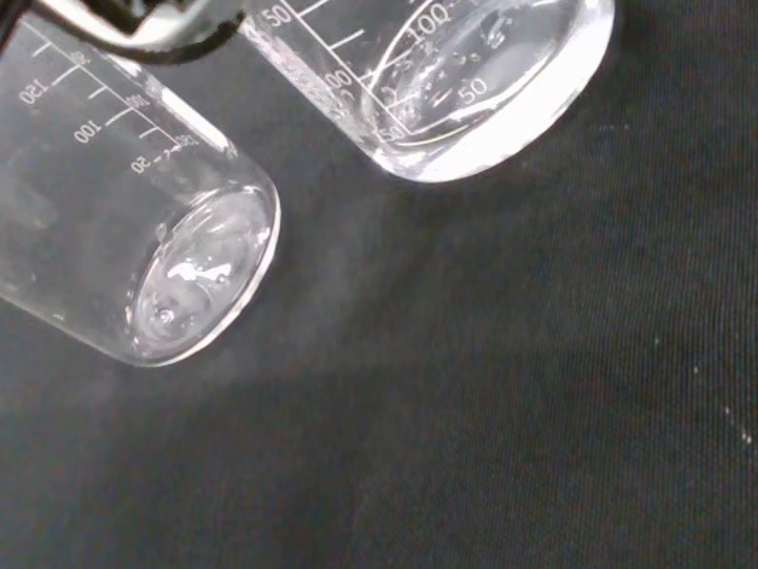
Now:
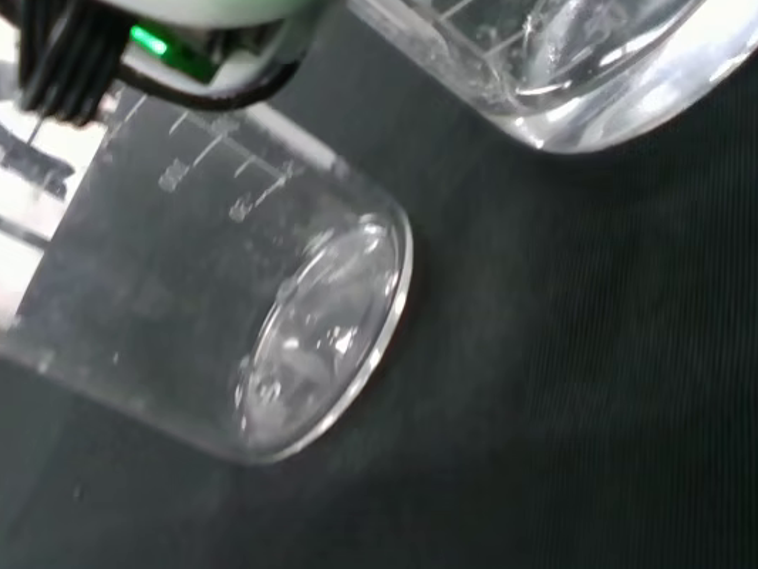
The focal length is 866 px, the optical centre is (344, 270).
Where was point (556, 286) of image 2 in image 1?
[379, 265]
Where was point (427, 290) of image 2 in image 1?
[288, 251]
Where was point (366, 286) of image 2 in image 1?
[242, 242]
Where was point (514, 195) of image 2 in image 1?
[357, 189]
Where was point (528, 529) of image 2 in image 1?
[343, 424]
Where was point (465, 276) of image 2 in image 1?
[317, 245]
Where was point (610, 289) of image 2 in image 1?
[413, 273]
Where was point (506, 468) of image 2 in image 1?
[334, 385]
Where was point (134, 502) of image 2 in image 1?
[26, 389]
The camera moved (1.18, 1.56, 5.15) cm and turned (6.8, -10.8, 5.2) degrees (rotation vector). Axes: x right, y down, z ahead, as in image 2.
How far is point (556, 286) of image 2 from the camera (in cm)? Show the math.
Same point in image 1: (379, 265)
Lens distortion: small
With the camera's turn undone = (379, 265) rotated by (-6.8, 10.8, -5.2) degrees = (551, 359)
Shift in y = 359 - 286 = 73 px
Pixels from centre = 359 - 270 = 89 px
Depth = (focal length × move down - pixels from centre × move ahead) / shift = (866 × 1.56 - 89 × 5.15) / 73 = (1350.96 - 458.35) / 73 = 892.61 / 73 = 12.2 cm
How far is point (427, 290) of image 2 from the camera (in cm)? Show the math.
Same point in image 1: (288, 251)
Lens distortion: small
With the camera's turn undone = (288, 251) rotated by (-6.8, 10.8, -5.2) degrees = (455, 352)
Shift in y = 352 - 290 = 62 px
Pixels from centre = 352 - 270 = 82 px
Depth = (focal length × move down - pixels from centre × move ahead) / shift = (866 × 1.56 - 82 × 5.15) / 62 = (1350.96 - 422.3) / 62 = 928.66 / 62 = 15.0 cm
